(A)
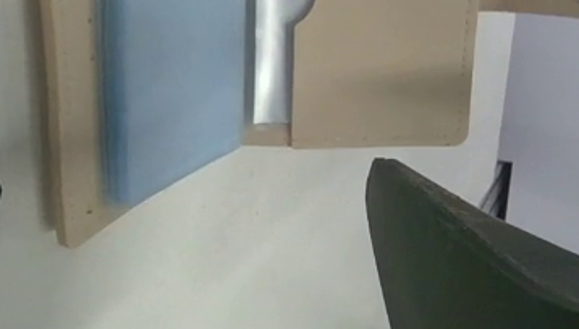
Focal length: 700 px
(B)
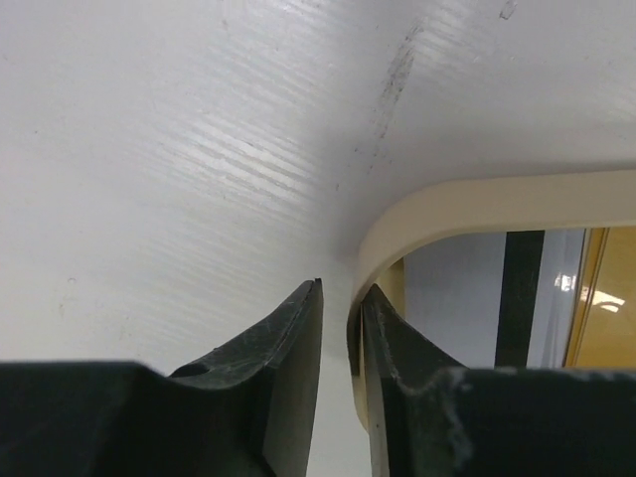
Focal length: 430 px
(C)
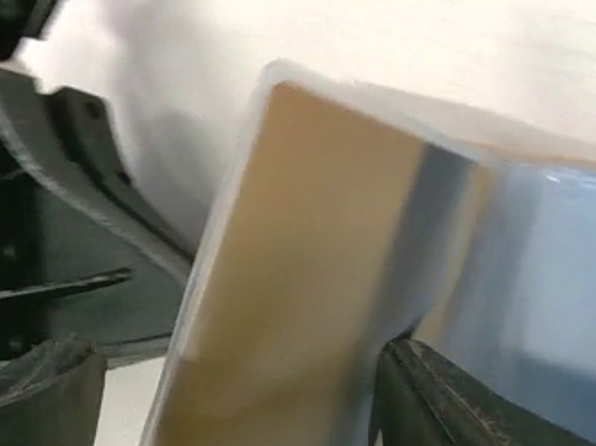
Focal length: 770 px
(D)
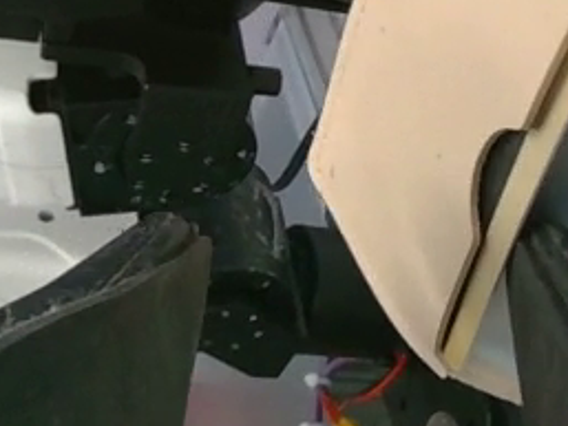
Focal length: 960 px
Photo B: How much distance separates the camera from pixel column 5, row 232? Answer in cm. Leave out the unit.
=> 18.3
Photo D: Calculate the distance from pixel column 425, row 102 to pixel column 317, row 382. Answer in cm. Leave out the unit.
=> 38.9
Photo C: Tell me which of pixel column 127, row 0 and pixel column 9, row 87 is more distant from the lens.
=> pixel column 127, row 0
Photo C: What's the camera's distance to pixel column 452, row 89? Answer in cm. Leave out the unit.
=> 20.5
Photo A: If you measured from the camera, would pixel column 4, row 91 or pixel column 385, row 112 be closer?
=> pixel column 4, row 91
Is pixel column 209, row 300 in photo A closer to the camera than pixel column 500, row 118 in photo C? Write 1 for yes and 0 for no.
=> 0
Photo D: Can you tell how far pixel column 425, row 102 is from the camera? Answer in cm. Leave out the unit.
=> 14.1
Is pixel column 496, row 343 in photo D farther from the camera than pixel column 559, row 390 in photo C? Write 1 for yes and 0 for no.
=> 0
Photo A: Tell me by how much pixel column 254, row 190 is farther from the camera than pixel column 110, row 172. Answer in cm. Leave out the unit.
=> 9.1
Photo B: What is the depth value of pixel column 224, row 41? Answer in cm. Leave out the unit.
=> 13.8
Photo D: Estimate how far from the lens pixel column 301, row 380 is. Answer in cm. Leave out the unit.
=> 56.9
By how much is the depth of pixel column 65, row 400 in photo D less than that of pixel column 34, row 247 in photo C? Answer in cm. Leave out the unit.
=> 15.5
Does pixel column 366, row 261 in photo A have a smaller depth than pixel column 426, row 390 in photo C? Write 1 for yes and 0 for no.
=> 0
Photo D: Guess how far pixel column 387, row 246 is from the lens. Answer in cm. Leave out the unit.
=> 15.6
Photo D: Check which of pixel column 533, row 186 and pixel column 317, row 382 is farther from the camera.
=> pixel column 317, row 382
